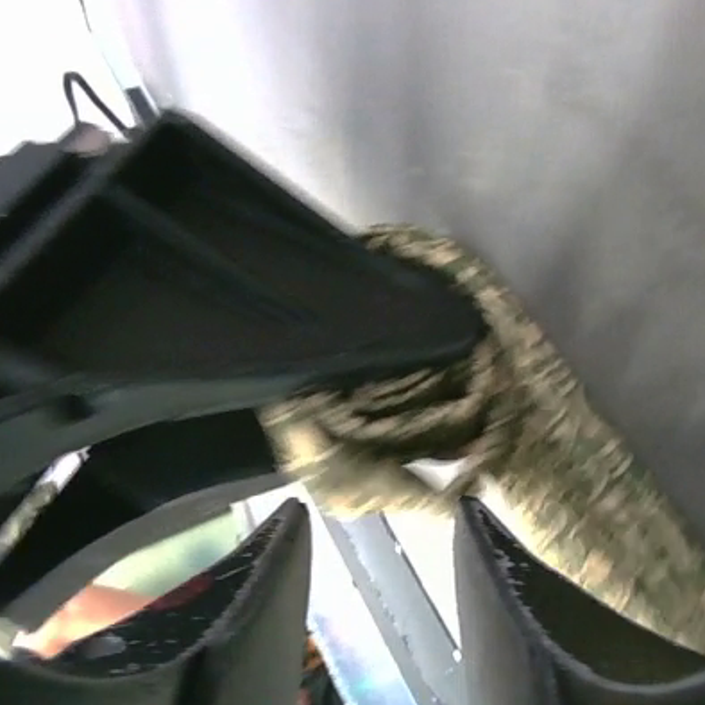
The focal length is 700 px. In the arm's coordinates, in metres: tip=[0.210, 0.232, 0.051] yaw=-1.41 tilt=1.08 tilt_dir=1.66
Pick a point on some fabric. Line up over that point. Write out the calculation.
Fabric: at (505, 410)
Where the gripper would land: (386, 509)
Error right in the picture ≈ 0.003 m
Error up in the picture ≈ 0.020 m
Picture right, in the arm's axes = (cos(yaw), sin(yaw)) = (cos(-1.41), sin(-1.41)) = (0.160, -0.987)
Picture up, in the arm's axes = (-sin(yaw), cos(yaw)) = (0.987, 0.160)
Move = error right × picture right + error up × picture up = 0.003 × (0.160, -0.987) + 0.020 × (0.987, 0.160) = (0.020, 0.000) m
Target = tip + move = (0.210, 0.232) + (0.020, 0.000) = (0.230, 0.232) m
Distance to move = √(0.020² + 0.000²) = 0.02000 m
Lined up to begin with (within 0.02 m)? 0.02000 ≥ 0.02, so no
